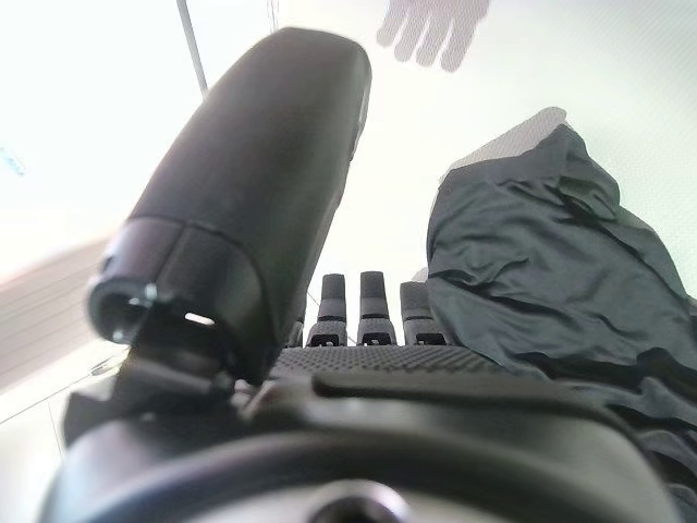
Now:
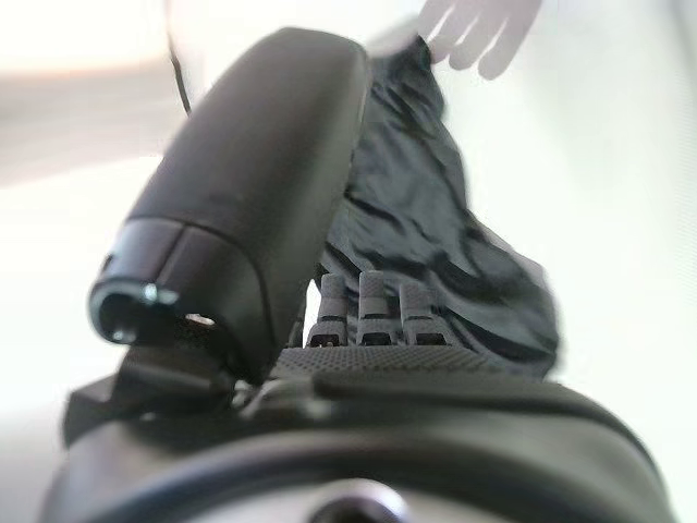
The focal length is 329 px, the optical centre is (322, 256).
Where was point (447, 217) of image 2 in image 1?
[653, 307]
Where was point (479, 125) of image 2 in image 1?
[665, 196]
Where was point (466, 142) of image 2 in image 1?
[651, 216]
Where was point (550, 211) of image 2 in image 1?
out of view
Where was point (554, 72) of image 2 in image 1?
out of view
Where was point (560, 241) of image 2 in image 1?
out of view
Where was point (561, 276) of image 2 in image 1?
out of view
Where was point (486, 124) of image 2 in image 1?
[674, 194]
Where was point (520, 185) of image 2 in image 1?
out of view
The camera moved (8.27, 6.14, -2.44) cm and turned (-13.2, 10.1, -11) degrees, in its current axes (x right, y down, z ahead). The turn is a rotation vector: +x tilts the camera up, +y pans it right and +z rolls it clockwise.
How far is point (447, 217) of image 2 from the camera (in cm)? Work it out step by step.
In image 1: (653, 307)
Lens distortion: small
With the camera's turn undone = (653, 307) rotated by (13.2, -10.1, 11) degrees = (541, 277)
Shift in x = 541 - 447 = 94 px
Pixels from centre = 541 - 322 = 219 px
Depth = (focal length · move right - pixels from centre · move ahead) / shift = (329 · 8.27 - 219 · (-2.44)) / 94 = (2720.83 - (-534.36)) / 94 = 3255.19 / 94 = 34.6 cm
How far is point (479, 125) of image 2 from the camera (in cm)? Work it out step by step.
In image 1: (665, 196)
Lens distortion: small
With the camera's turn undone = (665, 196) rotated by (13.2, -10.1, 11) degrees = (584, 185)
Shift in x = 584 - 479 = 105 px
Pixels from centre = 584 - 322 = 262 px
Depth = (focal length · move right - pixels from centre · move ahead) / shift = (329 · 8.27 - 262 · (-2.44)) / 105 = (2720.83 - (-639.28)) / 105 = 3360.11 / 105 = 32.0 cm
